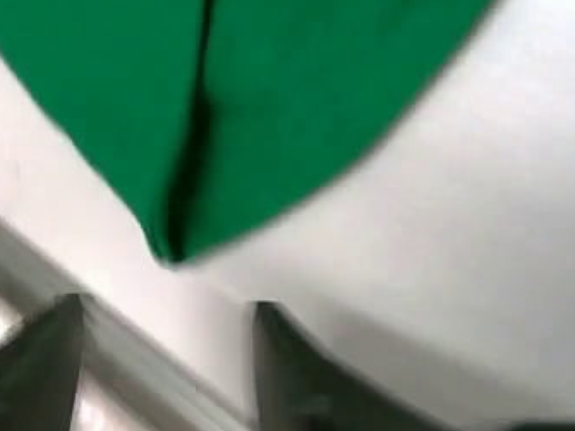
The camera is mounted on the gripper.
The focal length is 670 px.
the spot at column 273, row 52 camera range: 17.2 cm
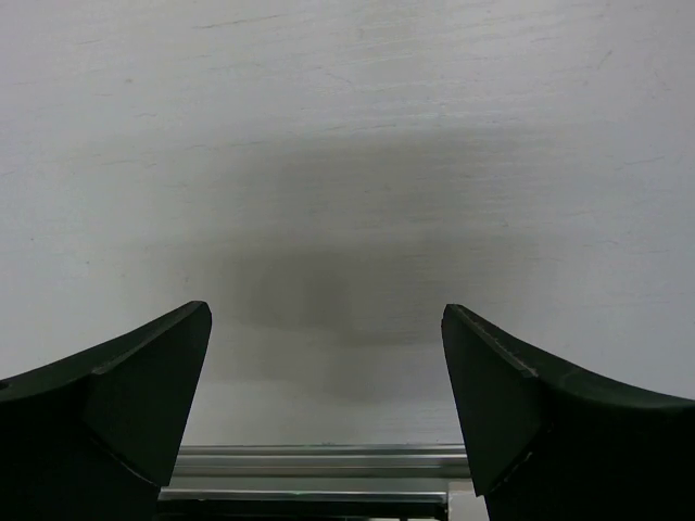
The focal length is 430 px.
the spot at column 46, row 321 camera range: 22.5 cm
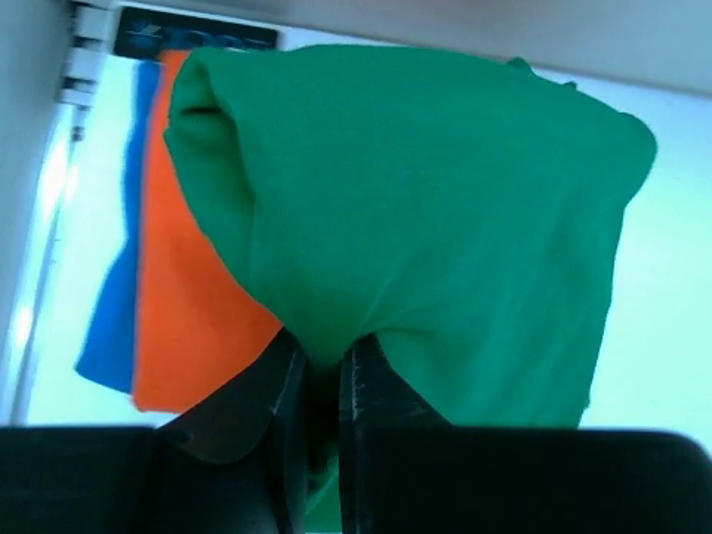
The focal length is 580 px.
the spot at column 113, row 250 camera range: 36.9 cm
